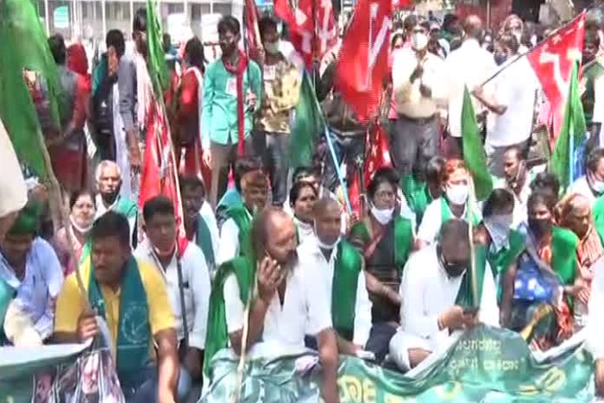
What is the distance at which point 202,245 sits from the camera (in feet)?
17.6

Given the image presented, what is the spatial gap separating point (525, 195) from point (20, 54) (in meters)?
2.91

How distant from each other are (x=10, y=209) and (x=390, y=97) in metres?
6.26

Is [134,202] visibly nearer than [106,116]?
Yes

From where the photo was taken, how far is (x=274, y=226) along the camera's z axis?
4214 millimetres

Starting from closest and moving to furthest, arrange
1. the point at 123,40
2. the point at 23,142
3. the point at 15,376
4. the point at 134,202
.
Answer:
1. the point at 15,376
2. the point at 23,142
3. the point at 134,202
4. the point at 123,40

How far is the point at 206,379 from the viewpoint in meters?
4.31

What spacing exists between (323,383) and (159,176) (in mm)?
1608

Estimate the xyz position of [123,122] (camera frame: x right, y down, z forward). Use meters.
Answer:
(-1.19, -0.53, 8.08)

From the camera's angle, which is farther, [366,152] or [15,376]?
[366,152]

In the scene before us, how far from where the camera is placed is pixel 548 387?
14.9 ft

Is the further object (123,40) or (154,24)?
(123,40)

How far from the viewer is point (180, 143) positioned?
7825 mm

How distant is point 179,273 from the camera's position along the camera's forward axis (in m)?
4.70

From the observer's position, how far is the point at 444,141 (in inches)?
327

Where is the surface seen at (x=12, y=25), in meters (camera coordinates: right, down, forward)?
(-1.11, -0.68, 4.63)

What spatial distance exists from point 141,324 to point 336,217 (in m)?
1.09

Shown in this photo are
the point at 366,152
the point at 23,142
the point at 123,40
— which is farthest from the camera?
the point at 123,40

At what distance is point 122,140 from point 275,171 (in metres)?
1.30

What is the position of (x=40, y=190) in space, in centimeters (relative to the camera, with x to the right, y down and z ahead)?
(-111, -5, 512)

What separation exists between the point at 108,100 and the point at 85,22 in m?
7.30

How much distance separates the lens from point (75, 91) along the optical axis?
7831mm

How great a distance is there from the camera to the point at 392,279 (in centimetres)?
537
